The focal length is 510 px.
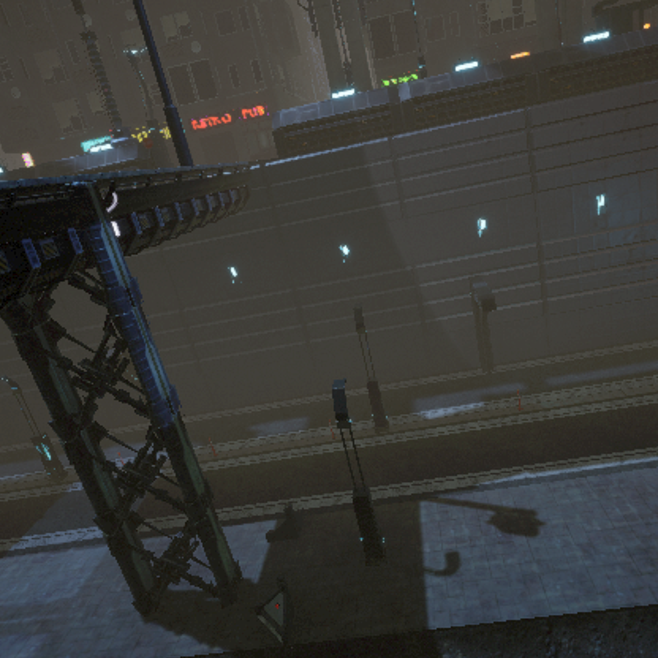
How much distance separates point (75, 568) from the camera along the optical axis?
18.6 meters

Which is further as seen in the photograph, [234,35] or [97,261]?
[234,35]

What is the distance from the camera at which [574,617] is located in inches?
470

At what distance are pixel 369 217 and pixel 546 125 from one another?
8.81 m

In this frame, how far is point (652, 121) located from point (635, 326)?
376 inches

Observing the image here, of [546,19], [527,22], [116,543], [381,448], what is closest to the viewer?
[116,543]

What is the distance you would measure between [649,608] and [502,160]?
1776 centimetres

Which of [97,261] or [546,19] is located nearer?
[97,261]

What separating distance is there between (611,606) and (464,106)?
19.6 meters

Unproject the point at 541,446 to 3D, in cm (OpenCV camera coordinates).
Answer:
(802, 439, 1828)

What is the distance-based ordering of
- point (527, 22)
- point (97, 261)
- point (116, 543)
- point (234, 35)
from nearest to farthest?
point (97, 261) < point (116, 543) < point (527, 22) < point (234, 35)

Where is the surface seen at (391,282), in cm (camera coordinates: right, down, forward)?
(318, -230, 2460)

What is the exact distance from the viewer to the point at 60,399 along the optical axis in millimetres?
13610

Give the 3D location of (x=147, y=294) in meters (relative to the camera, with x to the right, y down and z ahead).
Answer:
(-9.03, -1.75, 26.68)

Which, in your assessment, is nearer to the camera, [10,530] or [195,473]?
[195,473]

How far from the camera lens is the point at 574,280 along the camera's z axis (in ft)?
76.7

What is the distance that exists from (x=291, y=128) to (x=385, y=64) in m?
10.7

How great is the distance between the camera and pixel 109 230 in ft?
40.5

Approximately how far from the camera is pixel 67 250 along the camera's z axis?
10.8 m

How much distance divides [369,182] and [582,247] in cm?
1049

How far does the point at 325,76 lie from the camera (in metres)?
58.2

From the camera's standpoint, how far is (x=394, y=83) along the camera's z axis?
31.5 metres

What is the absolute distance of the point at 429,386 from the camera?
25.1m
